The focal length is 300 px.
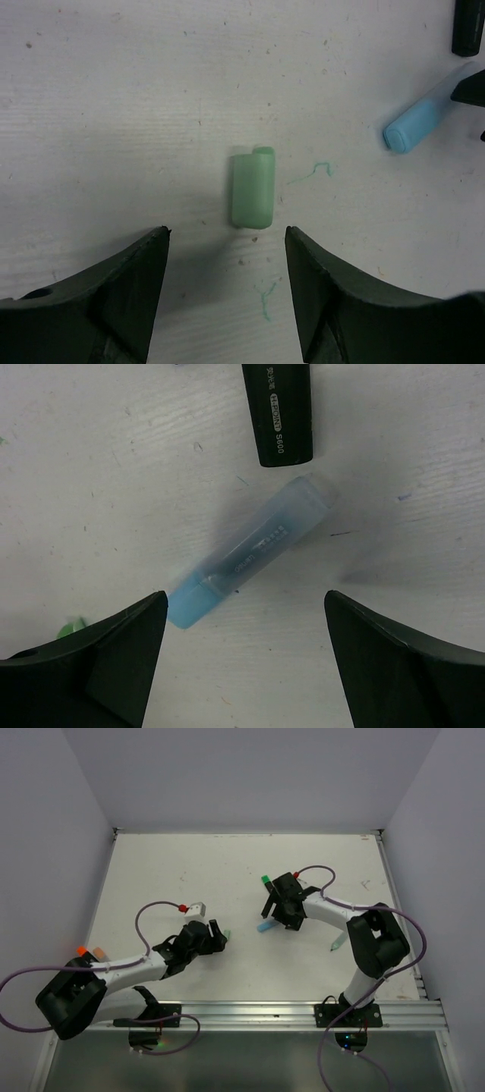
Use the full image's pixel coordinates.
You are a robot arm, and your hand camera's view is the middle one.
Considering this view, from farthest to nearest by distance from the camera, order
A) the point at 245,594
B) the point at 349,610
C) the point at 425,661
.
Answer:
the point at 245,594, the point at 349,610, the point at 425,661

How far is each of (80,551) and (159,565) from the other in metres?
0.061

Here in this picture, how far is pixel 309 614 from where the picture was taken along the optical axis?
6.86 inches

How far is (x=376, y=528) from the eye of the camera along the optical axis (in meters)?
0.141

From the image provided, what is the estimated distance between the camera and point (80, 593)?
22.5 centimetres

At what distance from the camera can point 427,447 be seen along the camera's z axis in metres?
0.120

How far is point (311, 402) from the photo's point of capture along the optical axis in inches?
4.88

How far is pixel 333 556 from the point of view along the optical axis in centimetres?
15.3

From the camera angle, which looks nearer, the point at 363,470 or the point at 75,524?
the point at 363,470

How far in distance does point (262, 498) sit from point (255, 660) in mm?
115

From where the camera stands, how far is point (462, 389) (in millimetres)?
109

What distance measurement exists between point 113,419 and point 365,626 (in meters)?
0.153

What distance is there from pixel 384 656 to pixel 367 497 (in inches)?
2.96

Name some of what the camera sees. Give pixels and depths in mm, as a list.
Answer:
- light blue marker (251, 548): 149 mm
- tabletop (91, 477): 173 mm

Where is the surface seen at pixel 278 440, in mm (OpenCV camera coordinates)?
(12, -46, 124)

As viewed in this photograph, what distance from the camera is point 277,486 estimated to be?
0.475 ft

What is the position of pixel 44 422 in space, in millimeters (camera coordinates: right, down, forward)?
(-115, -72, 165)

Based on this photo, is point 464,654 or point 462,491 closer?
point 464,654
